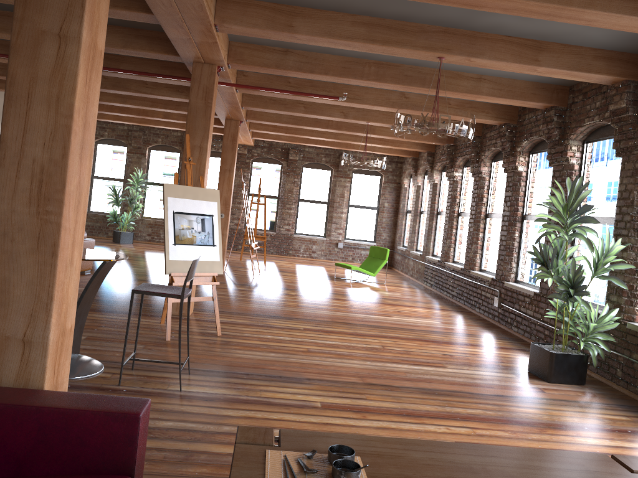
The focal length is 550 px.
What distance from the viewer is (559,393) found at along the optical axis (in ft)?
16.9

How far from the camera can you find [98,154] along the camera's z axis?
15.8 m

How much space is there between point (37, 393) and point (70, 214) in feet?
2.44

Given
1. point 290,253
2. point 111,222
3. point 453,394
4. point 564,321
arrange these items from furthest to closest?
point 290,253, point 111,222, point 564,321, point 453,394

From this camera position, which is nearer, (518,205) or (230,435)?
(230,435)

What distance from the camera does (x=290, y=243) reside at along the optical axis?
16032 mm

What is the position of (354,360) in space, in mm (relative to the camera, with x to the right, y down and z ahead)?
(360, 1475, 5550)

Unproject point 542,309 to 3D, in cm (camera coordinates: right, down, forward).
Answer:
(292, 125, 720)

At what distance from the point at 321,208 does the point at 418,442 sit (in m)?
14.0

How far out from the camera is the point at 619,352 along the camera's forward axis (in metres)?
5.58

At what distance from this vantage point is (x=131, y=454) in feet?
7.00

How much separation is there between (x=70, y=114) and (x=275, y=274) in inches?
376

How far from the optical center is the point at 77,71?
2319mm

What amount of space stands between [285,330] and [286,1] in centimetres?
364

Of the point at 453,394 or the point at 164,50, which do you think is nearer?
the point at 453,394

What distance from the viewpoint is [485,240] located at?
9.82 m

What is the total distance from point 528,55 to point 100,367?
4.87m

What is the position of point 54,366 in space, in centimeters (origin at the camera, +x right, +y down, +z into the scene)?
(-115, 67, 241)

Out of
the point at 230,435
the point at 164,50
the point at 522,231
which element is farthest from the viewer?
the point at 522,231

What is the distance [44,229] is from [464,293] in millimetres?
8764

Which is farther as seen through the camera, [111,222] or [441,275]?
[111,222]

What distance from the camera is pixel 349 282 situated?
11741mm

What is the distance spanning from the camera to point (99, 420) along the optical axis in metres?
2.12
